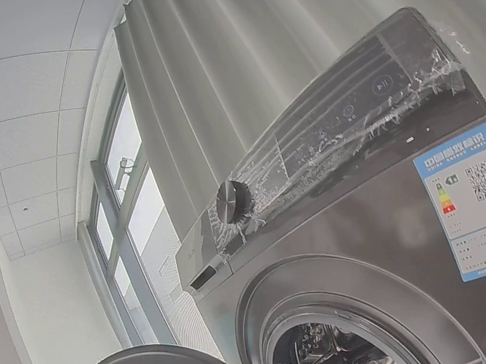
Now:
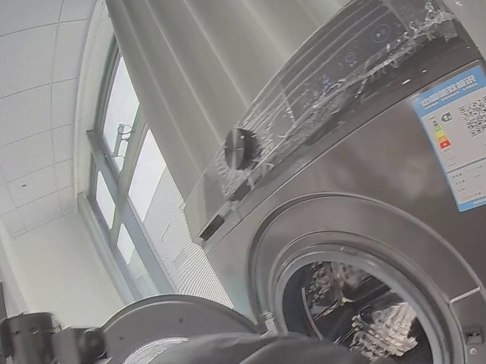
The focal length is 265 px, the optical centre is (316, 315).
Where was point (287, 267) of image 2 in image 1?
[278, 324]
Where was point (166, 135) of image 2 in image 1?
[165, 173]
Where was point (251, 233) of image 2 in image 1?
[243, 287]
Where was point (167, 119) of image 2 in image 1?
[167, 157]
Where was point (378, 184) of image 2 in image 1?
[375, 248]
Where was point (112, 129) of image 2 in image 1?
[115, 161]
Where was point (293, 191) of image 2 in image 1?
[286, 249]
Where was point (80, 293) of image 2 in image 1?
[73, 321]
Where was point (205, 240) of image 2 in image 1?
[196, 289]
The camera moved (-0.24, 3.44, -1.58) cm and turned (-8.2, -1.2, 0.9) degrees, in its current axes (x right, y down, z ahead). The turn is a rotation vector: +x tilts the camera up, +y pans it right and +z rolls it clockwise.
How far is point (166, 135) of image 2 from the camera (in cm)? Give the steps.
Same point in image 1: (165, 173)
Lens distortion: too large to triangulate
Depth by eye: about 97.0 cm
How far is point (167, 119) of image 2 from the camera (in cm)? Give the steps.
Same point in image 1: (167, 157)
Lens distortion: too large to triangulate
Depth by eye: about 92.1 cm
